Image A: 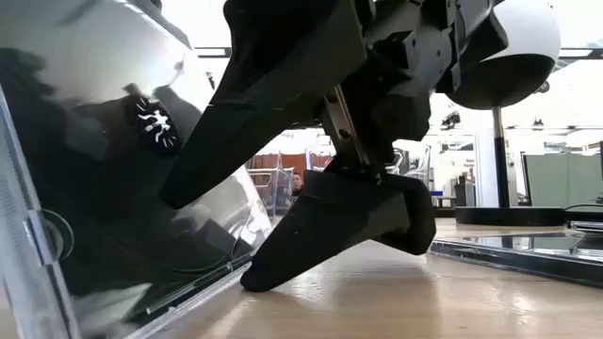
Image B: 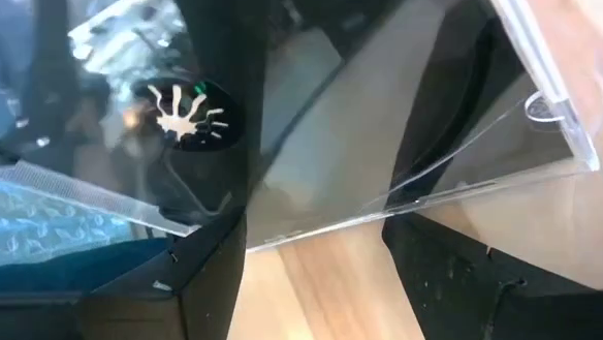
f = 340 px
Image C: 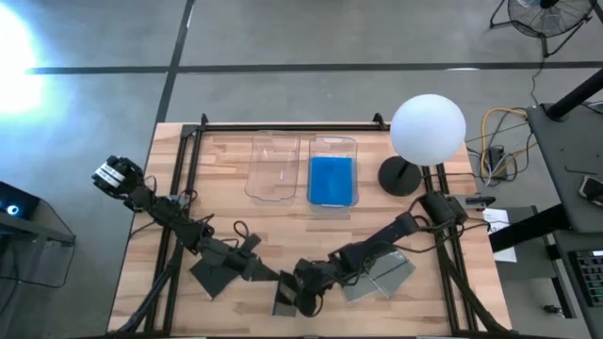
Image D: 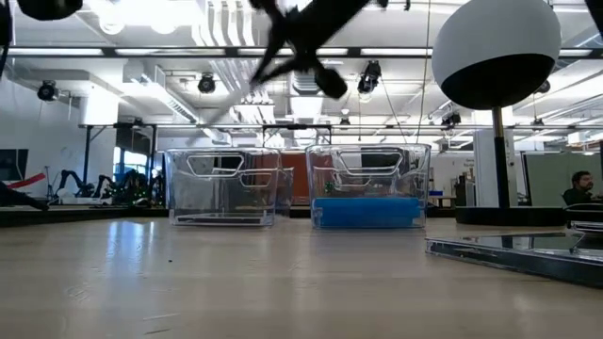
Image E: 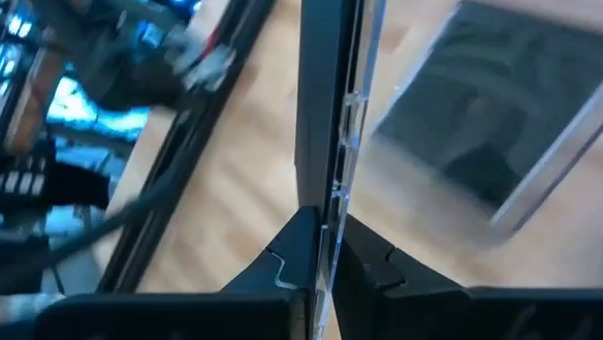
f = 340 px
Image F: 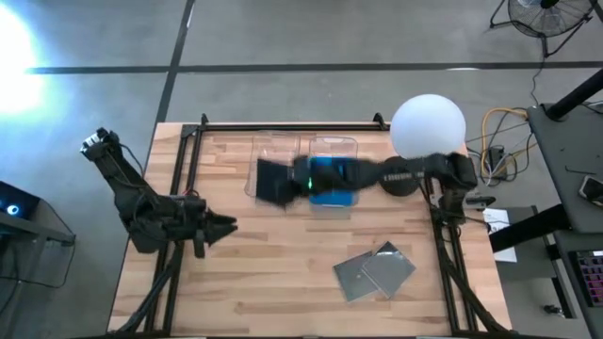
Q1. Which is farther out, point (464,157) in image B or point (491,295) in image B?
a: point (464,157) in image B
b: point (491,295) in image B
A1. a

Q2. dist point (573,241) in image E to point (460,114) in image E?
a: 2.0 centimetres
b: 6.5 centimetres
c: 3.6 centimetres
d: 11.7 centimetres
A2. d

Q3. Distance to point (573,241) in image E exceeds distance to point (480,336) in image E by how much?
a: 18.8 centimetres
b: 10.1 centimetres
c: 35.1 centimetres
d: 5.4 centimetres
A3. a

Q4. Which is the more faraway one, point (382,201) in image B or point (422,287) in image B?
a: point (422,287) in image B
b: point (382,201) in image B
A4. b

